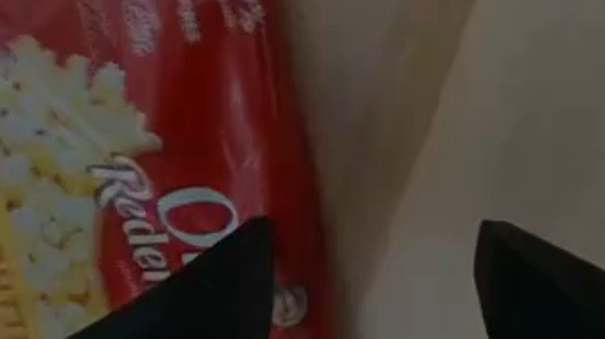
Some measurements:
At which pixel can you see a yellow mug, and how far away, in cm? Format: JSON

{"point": null, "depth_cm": null}

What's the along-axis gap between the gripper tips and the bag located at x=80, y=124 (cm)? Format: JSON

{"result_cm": 1.4}

